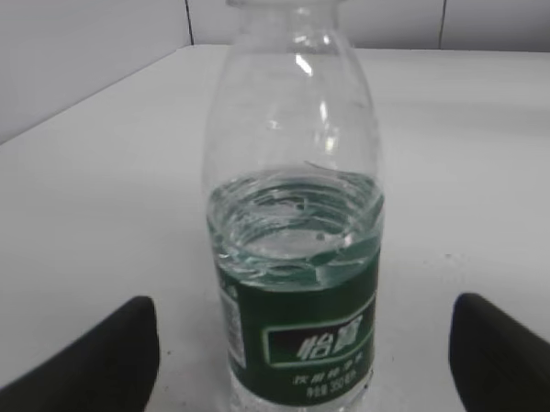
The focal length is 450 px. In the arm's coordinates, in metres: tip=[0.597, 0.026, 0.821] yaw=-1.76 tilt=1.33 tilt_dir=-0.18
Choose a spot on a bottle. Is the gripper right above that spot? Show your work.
Bottle: at (299, 266)
Spot straight below the gripper: below the picture
Offset right in the picture ~ -0.001 m
Offset up in the picture ~ 0.014 m
Picture right, in the arm's axes = (cos(yaw), sin(yaw)) = (cos(-1.76), sin(-1.76)) = (-0.188, -0.982)
Picture up, in the arm's axes = (-sin(yaw), cos(yaw)) = (0.982, -0.188)
Move = offset right * picture right + offset up * picture up = -0.001 * (-0.188, -0.982) + 0.014 * (0.982, -0.188) = (0.014, -0.002) m
Target = tip + move = (0.597, 0.026) + (0.014, -0.002) = (0.611, 0.024) m
Length of the move = sqrt(0.014**2 + (-0.002)**2) = 0.014 m
Lined up (within 0.02 m)? 0.014 < 0.02, so yes
